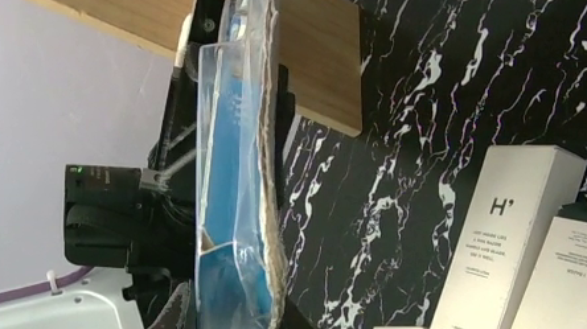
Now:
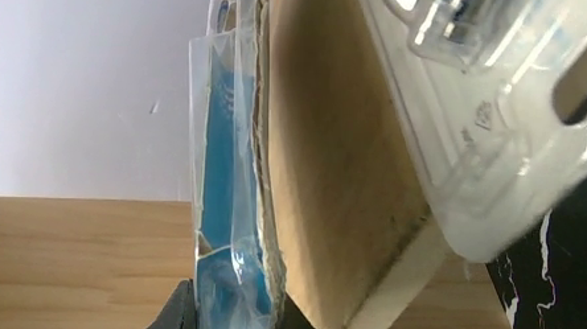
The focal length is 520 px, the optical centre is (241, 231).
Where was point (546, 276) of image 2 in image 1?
[392, 38]
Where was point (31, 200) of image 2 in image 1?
out of view
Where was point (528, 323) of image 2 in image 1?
[371, 68]
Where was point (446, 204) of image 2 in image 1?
out of view
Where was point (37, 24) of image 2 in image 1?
out of view
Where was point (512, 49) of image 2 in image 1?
out of view
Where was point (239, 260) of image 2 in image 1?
moved
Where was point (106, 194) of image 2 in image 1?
out of view
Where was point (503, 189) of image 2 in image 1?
out of view
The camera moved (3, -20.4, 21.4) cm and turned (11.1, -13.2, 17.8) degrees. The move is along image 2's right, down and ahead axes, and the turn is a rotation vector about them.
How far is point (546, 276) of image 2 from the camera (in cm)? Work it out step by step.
Match in image 1: (392, 38)
Lens distortion: small
Corrected for the turn = (392, 38) rotated by (-11.1, 13.2, -17.8) degrees = (463, 79)
Disparity in y = 79 - 276 = -197 px
Pixels from centre = 79 - 231 = -152 px
Depth = (focal length * move down - pixels from centre * move ahead) / disparity = (520 * (-20.4) - (-152) * 21.4) / (-197) = (-10608 - (-3252.8)) / (-197) = -7355.2 / (-197) = 37.3 cm
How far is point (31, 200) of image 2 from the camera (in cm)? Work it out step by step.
Match in image 1: out of view, so can't triangulate
Depth by eye ≈ 39.8 cm
